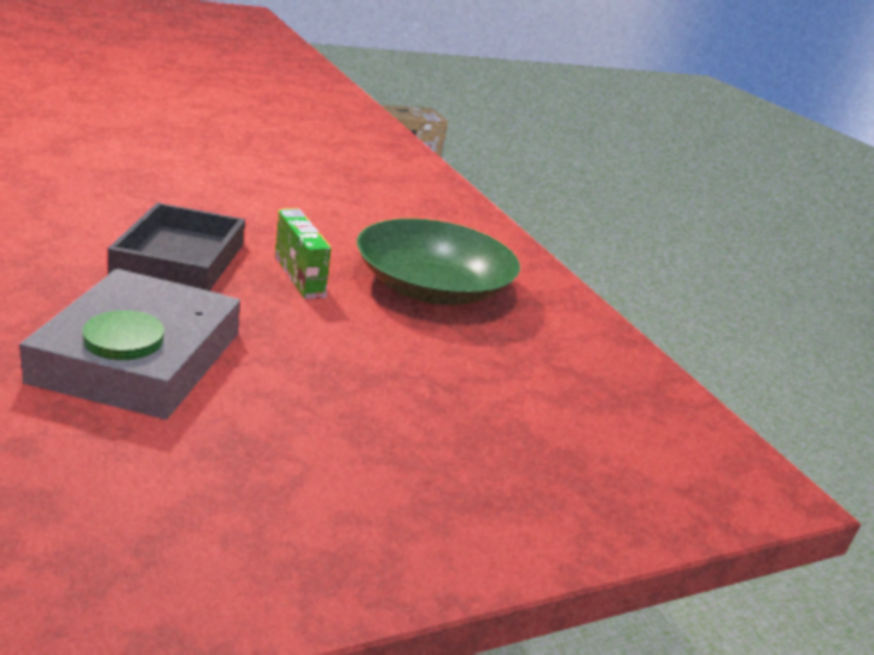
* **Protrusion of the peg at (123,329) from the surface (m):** 0.008 m
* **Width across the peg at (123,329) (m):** 0.047 m
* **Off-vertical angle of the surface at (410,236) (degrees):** 41 degrees
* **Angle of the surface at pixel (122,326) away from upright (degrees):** 90 degrees
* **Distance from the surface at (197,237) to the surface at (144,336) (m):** 0.221 m
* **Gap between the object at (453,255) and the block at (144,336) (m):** 0.117 m
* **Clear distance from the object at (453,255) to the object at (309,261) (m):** 0.030 m
